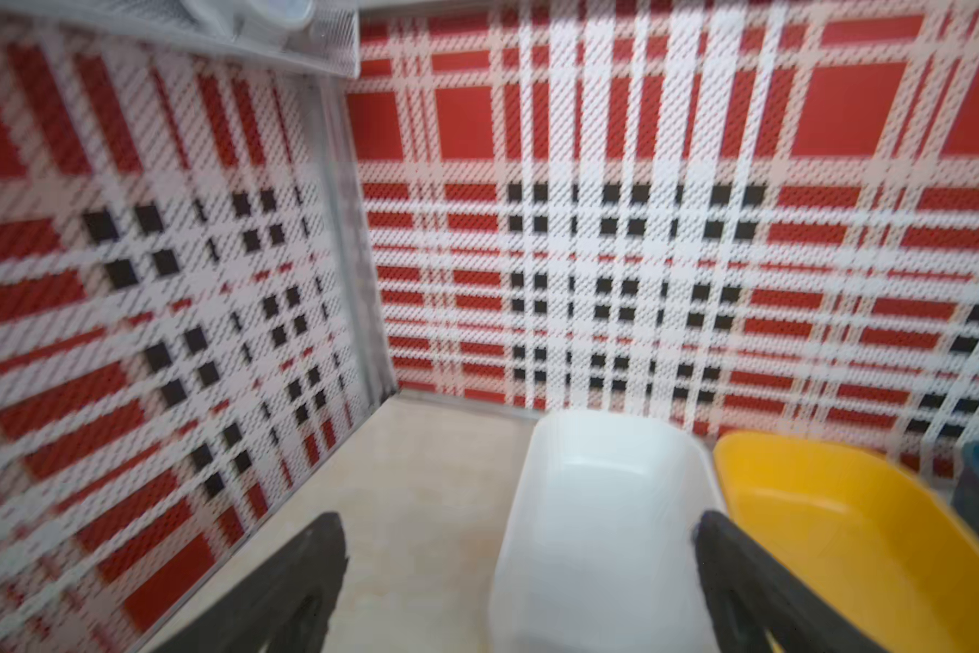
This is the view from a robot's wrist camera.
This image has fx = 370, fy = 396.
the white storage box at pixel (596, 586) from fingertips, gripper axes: 6.6 cm to the right, 22.2 cm down and 11.0 cm forward
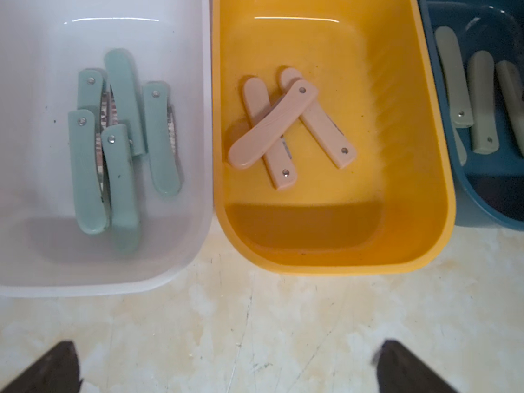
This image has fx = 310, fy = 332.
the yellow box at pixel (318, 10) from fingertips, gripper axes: 9.4 cm to the right, 8.9 cm up and 28.2 cm forward
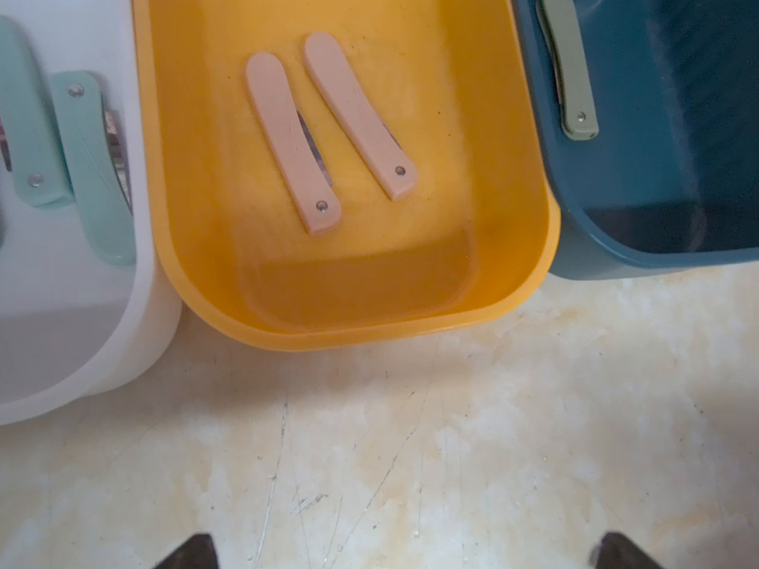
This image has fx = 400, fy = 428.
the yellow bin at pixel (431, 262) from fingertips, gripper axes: 1.7 cm to the right, 1.9 cm up and 15.5 cm forward
